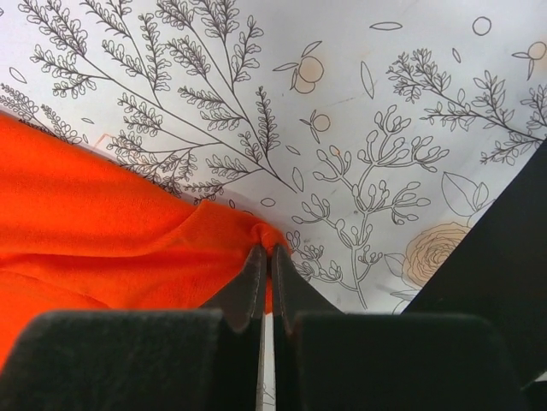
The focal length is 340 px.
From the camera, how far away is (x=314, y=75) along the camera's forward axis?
0.126 metres

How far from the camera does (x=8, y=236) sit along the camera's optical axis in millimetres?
148

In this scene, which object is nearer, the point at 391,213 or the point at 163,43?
the point at 163,43

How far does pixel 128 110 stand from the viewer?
0.134 metres

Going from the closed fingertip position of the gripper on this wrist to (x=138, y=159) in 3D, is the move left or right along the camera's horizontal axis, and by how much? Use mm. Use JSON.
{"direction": "left", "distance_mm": 57}

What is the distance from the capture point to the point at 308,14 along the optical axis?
11.7 cm

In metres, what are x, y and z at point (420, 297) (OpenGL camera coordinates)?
(0.060, -0.036, -0.137)

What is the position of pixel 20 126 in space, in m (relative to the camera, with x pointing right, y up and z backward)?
(-0.104, 0.034, -0.136)

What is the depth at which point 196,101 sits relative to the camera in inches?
5.19

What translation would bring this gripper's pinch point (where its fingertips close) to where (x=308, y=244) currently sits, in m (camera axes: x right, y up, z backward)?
(0.018, 0.002, -0.011)

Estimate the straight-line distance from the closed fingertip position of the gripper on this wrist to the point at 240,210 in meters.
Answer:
0.024

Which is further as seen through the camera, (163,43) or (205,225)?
(205,225)

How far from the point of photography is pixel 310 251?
0.162 meters

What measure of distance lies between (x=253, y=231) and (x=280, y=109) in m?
0.055

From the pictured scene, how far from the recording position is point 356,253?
16.1 centimetres

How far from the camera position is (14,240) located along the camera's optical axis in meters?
0.149

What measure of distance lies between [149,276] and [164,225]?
27 mm

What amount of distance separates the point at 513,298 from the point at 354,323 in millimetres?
93

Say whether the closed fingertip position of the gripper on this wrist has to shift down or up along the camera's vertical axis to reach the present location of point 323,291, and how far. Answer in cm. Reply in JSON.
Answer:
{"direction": "down", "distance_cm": 2.3}

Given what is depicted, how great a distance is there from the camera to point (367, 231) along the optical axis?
0.156 meters

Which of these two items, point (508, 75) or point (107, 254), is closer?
point (508, 75)

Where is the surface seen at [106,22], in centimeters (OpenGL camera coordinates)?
(-6.1, 6.7, -12.0)

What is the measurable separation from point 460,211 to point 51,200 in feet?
0.588

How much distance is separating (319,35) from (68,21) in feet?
0.298

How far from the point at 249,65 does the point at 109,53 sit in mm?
53
